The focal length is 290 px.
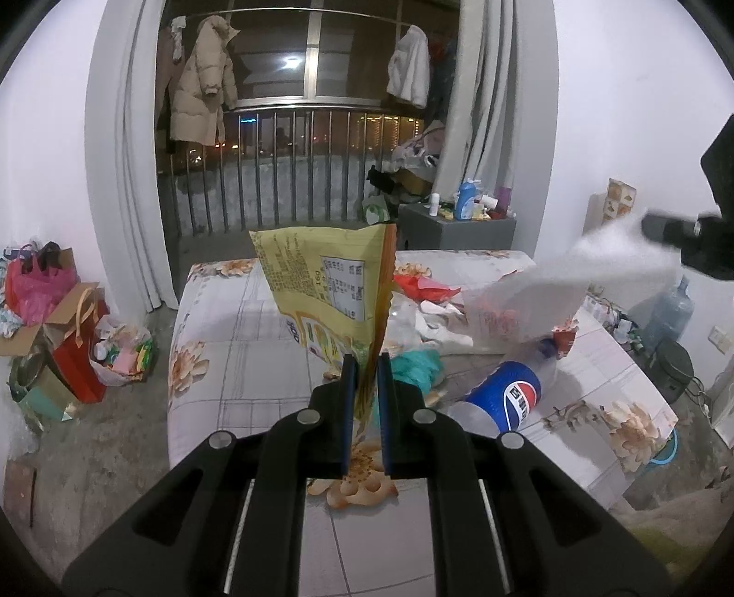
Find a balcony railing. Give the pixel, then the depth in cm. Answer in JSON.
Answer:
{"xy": [283, 184], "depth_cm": 221.0}

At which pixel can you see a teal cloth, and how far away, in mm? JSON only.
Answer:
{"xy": [417, 364], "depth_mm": 269}

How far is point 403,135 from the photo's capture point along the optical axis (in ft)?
7.334

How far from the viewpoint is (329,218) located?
8.113 ft

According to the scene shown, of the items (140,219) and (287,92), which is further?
(287,92)

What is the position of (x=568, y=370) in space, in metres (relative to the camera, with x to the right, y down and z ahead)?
(0.286, 0.103, 0.321)

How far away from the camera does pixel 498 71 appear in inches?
43.47

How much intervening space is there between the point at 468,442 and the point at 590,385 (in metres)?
0.372

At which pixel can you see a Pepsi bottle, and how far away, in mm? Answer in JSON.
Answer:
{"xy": [505, 397], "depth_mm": 203}

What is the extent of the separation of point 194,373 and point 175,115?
1.710m

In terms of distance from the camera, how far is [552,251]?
1430mm

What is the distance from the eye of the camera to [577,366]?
32.5 centimetres

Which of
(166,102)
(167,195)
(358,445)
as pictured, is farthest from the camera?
(167,195)

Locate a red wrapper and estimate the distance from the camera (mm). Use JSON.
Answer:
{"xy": [422, 286], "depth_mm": 454}

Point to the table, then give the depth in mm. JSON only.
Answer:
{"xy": [237, 332], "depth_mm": 370}

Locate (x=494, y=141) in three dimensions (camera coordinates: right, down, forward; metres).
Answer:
(0.766, -0.940, 1.395)

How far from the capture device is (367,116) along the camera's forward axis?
2083mm

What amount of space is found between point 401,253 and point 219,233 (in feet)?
6.957

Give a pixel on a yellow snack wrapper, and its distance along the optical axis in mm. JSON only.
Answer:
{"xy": [329, 286], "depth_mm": 116}

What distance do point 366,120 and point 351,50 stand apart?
29.82 inches

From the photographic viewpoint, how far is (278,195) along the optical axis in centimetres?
224.4

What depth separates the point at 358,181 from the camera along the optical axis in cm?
238.9

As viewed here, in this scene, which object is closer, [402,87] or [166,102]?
[166,102]
